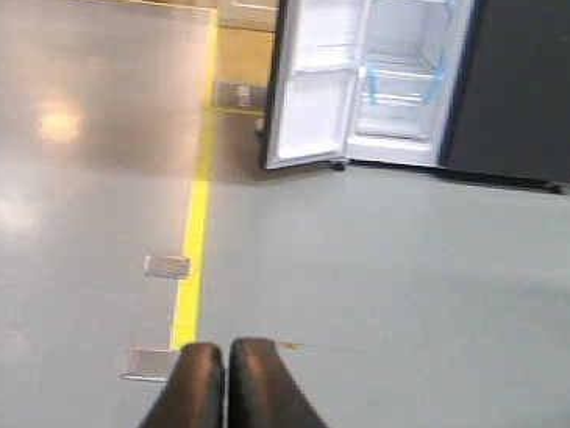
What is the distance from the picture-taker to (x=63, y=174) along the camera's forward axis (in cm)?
249.7

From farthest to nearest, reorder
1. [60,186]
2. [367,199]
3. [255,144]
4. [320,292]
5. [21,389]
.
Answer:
[255,144], [367,199], [60,186], [320,292], [21,389]

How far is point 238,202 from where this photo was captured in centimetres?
247.9

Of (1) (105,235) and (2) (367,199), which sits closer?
(1) (105,235)

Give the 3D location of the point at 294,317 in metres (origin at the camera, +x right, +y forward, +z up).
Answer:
(0.022, 1.889, -0.254)

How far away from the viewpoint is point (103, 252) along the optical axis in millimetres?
2048

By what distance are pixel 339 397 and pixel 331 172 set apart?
132.3 centimetres

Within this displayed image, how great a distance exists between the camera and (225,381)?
106mm

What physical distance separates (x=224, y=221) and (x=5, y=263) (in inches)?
26.37

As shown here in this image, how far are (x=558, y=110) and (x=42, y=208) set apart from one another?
1.819 meters

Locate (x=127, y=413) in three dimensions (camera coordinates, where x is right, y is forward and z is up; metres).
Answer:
(-0.304, 1.474, -0.385)

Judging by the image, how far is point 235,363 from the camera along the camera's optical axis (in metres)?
0.110

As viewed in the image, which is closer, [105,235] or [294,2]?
[105,235]

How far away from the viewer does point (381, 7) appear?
315.7 cm

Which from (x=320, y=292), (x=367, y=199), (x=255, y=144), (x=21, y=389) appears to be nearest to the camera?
(x=21, y=389)

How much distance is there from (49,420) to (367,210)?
1.393 meters

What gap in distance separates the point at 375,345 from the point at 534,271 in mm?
718

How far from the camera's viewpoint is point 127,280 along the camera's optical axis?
6.340 feet

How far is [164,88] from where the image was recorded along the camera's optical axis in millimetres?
3561

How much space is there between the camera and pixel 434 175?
294.3 centimetres

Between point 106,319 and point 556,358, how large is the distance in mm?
1061

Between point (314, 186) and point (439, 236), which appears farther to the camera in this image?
point (314, 186)

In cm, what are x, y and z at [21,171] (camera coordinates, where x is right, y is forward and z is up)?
(-86.7, 247.9, 14.1)
